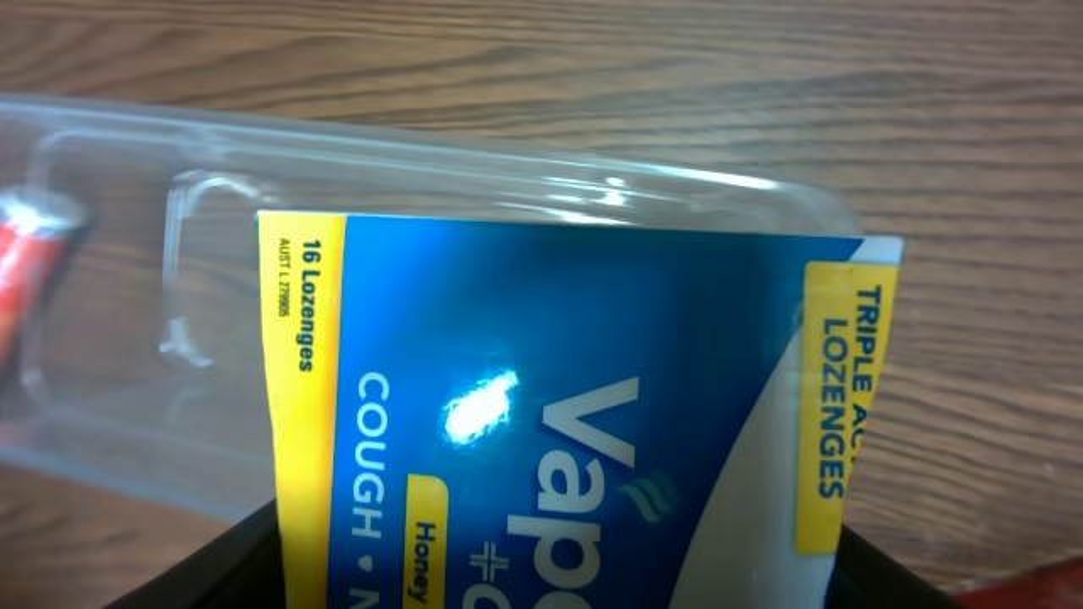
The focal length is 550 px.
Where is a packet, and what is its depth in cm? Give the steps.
Position in the image: (569, 396)
Opposite edges: (271, 408), (865, 424)
Span in the image = sqrt((865 - 271)^2 + (424 - 408)^2) = 594 px
Physical span ≈ 7.5 cm
Distance = focal length * physical span / span in the image = 550 * 7.5 / 594 = 6.9 cm
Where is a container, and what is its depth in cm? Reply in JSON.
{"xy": [132, 405], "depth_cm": 31.2}
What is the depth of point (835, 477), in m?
0.066
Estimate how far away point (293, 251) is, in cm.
7.3
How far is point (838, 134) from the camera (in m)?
0.232
